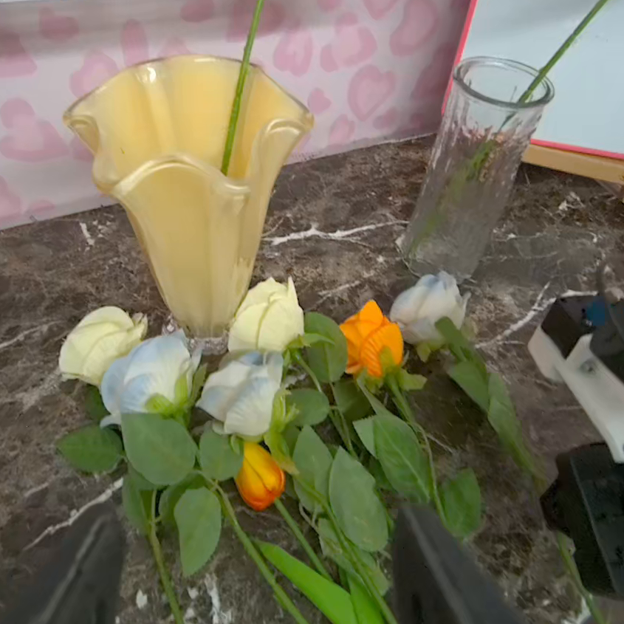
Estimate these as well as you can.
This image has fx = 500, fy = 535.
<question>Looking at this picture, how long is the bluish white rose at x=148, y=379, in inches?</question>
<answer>2.9 in</answer>
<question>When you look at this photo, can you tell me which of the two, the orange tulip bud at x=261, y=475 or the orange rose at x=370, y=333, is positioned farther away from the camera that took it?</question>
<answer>the orange rose</answer>
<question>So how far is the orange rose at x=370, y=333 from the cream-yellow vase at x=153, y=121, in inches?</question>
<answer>9.2 in</answer>
